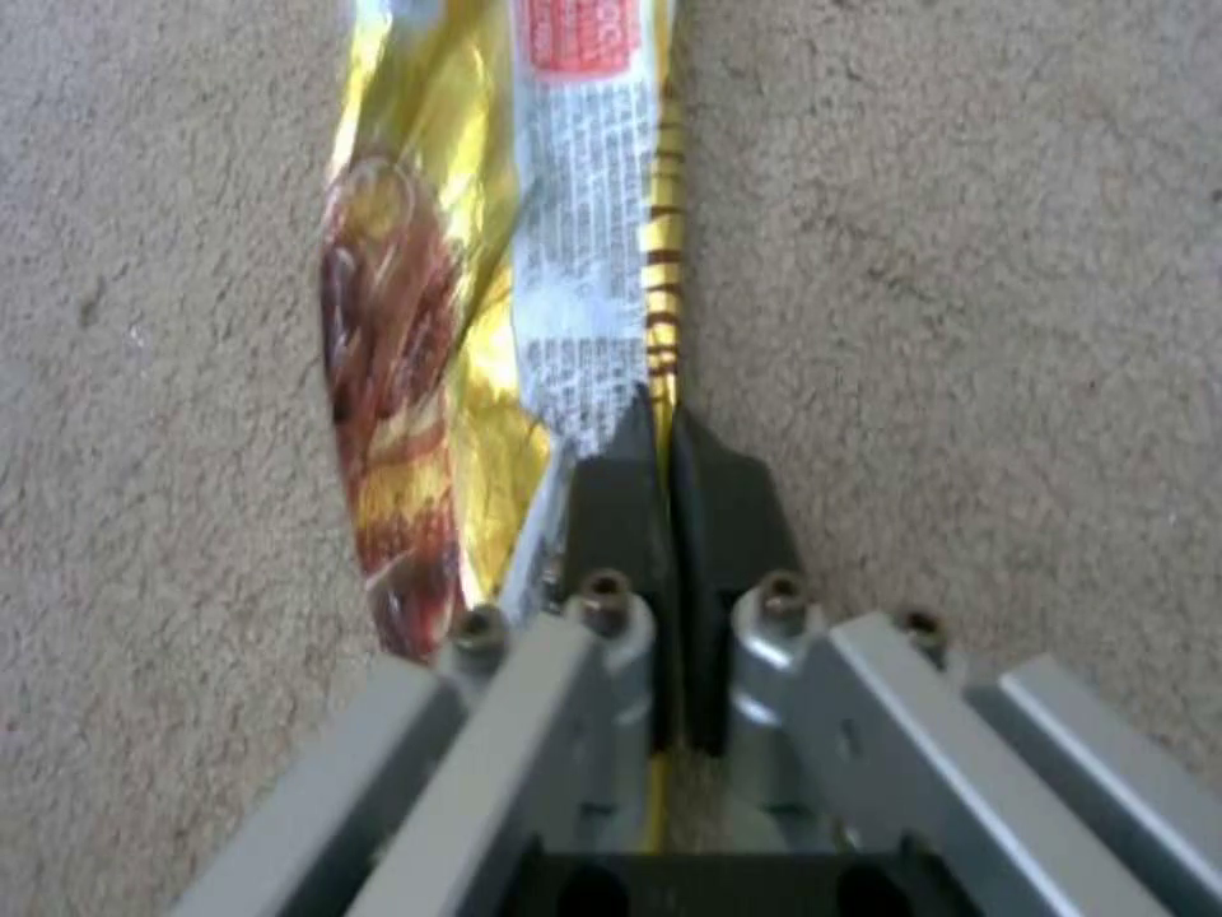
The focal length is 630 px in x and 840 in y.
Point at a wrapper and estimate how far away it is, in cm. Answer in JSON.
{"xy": [498, 265], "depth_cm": 13.7}
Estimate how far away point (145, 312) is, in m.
0.15
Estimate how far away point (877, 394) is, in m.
0.13
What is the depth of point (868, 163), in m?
0.14
